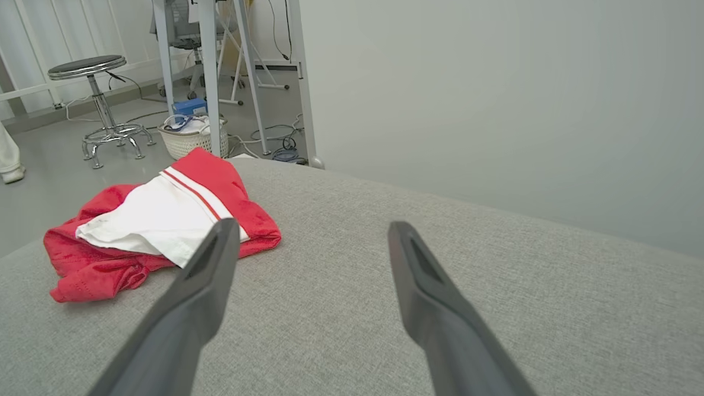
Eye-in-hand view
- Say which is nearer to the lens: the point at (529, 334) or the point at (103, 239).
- The point at (529, 334)
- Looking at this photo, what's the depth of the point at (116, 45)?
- 2669 mm
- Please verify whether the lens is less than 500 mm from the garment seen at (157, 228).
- Yes
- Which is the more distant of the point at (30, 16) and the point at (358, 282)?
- The point at (30, 16)
